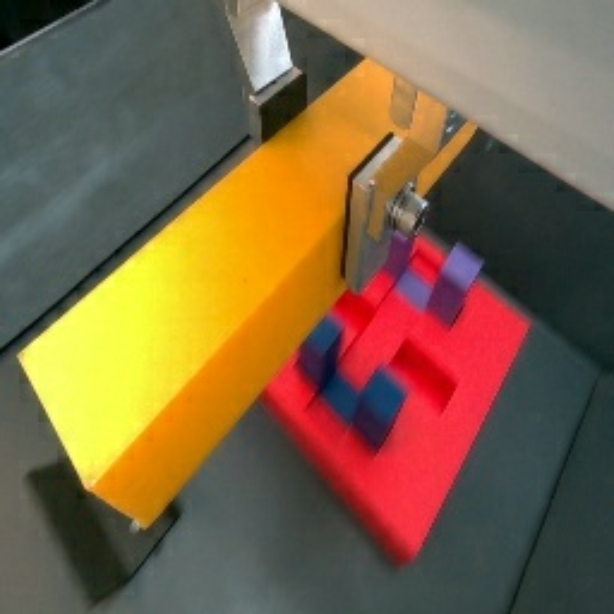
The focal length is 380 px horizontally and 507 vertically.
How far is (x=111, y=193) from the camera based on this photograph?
1.647ft

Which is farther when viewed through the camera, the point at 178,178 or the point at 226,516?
the point at 178,178

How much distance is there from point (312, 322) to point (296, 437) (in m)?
0.259

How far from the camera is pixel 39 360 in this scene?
0.108m

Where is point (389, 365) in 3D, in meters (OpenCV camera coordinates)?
(0.098, 0.048, 0.409)

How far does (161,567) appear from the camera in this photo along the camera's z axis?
1.164 ft

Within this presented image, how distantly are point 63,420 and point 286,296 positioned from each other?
2.80 inches

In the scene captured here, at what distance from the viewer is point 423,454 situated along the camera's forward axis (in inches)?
13.62

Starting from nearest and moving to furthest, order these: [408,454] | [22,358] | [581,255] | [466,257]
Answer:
[22,358]
[408,454]
[466,257]
[581,255]

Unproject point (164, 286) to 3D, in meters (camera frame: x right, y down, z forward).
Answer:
(-0.044, -0.005, 0.120)

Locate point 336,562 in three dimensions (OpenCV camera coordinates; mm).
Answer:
(35, 184, 357)

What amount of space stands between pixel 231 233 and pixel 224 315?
2.6 cm

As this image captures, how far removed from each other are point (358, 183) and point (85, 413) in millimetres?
97

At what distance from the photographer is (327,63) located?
2.034ft

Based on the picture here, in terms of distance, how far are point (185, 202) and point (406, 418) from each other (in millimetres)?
386

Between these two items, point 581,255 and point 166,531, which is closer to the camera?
point 166,531

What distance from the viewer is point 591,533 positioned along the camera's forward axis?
317mm

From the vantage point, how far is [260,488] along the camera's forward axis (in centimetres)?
38.5

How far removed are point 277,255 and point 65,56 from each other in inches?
19.51

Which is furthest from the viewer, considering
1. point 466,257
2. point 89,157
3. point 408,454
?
point 89,157

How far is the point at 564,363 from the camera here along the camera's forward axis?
17.54 inches

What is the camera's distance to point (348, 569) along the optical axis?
35.5cm
